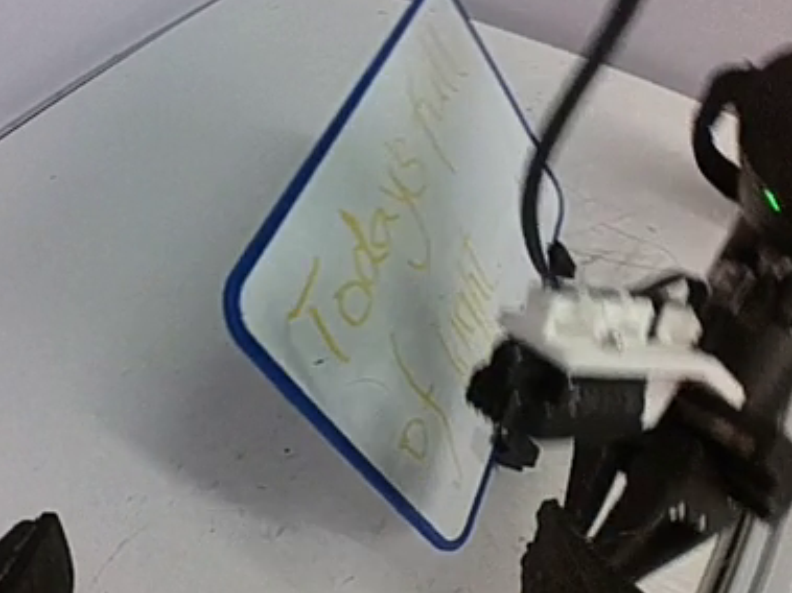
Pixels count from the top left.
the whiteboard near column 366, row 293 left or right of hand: Right.
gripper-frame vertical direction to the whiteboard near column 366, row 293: Down.
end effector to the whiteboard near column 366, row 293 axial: 21.8 centimeters.
